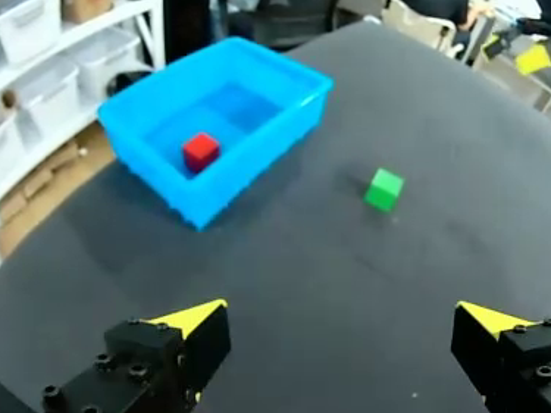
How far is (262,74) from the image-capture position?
0.40 metres

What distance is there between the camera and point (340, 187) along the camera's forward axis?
34.3 centimetres

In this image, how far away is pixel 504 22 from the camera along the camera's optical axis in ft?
5.07

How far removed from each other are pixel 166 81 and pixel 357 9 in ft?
9.96

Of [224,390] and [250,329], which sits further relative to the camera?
[250,329]

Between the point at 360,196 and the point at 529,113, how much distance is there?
598 mm

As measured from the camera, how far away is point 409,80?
52.6 centimetres

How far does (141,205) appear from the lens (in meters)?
0.31

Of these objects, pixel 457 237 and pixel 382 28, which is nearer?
pixel 457 237

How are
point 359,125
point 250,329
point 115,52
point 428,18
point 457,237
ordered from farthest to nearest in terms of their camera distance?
1. point 428,18
2. point 115,52
3. point 359,125
4. point 457,237
5. point 250,329

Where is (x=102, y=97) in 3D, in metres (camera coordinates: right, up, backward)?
(-0.840, 0.481, -1.232)

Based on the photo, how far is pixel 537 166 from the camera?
0.42m

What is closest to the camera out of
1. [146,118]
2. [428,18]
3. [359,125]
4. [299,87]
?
[146,118]

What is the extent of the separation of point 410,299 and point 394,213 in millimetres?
102

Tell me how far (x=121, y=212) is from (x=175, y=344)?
26.0 cm

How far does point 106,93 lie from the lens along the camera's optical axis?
1188mm

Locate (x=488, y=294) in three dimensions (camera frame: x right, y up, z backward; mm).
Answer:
(227, -102, -271)

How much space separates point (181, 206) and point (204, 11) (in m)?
1.68

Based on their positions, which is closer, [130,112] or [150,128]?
[130,112]

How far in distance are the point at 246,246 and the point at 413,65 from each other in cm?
54.8

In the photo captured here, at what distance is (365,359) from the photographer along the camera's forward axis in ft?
0.76

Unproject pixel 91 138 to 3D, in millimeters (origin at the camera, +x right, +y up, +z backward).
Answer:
(-941, 314, -1337)

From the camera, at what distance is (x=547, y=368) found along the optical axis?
0.147ft
